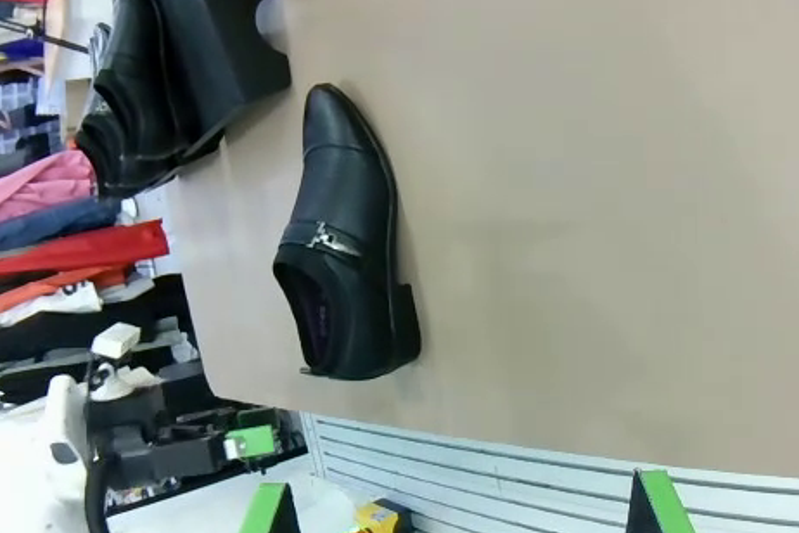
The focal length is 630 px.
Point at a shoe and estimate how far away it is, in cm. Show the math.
Pixel: (339, 248)
Opposite edges: (279, 243), (397, 223)
Size in pixels = sqrt((397 - 279)^2 + (243 - 223)^2) = 120 px
Real size ≈ 10.4 cm
Depth = focal length * real size / size in pixels = 630 * 10.4 / 120 = 54.6 cm
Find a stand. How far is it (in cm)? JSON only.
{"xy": [218, 14], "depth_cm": 58.5}
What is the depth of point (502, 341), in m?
0.485
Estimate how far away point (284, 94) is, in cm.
66.1
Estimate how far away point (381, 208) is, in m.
0.532
